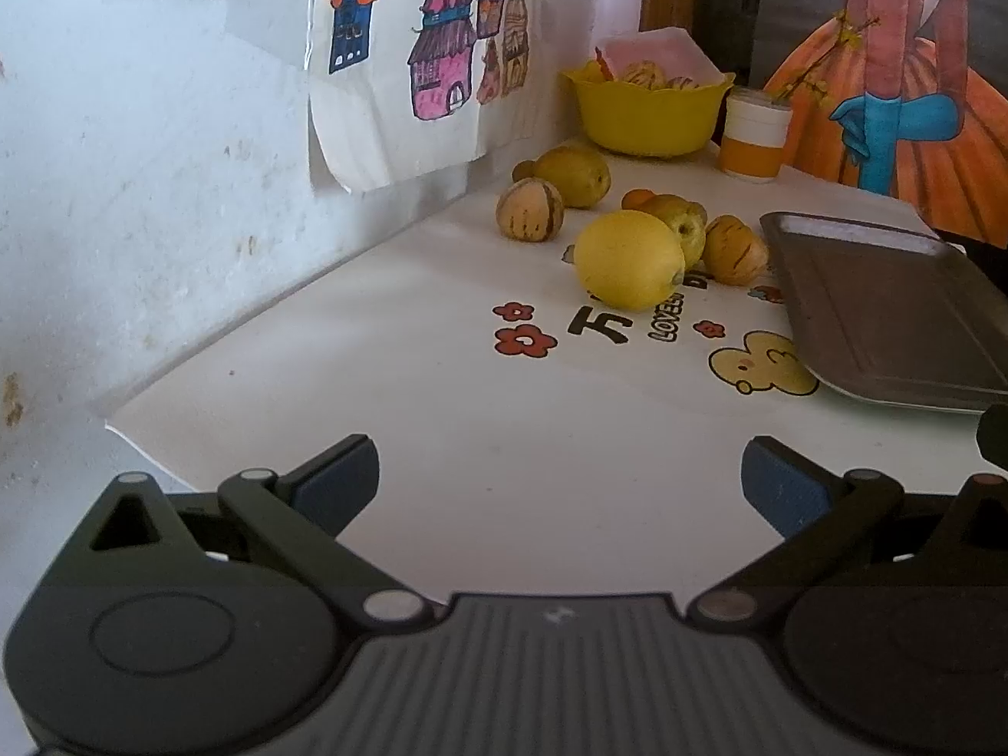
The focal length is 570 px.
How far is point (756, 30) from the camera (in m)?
0.875
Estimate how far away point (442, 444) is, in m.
0.209
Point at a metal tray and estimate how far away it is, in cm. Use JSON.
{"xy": [894, 318], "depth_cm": 34.7}
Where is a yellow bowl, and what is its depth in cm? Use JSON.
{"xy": [625, 117], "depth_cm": 62.4}
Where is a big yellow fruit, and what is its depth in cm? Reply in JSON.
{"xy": [578, 173], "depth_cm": 45.4}
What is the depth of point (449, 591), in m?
0.152
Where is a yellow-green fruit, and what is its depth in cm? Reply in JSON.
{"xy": [630, 259], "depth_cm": 29.8}
